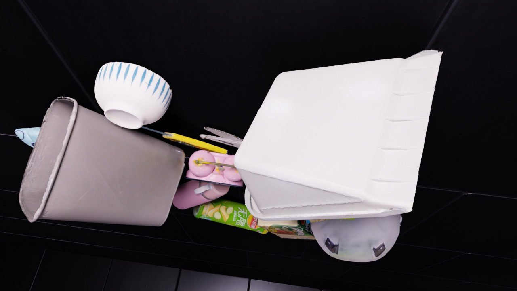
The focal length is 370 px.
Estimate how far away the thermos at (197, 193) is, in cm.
91.5
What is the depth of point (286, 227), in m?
0.999
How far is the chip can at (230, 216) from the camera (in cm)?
105.6
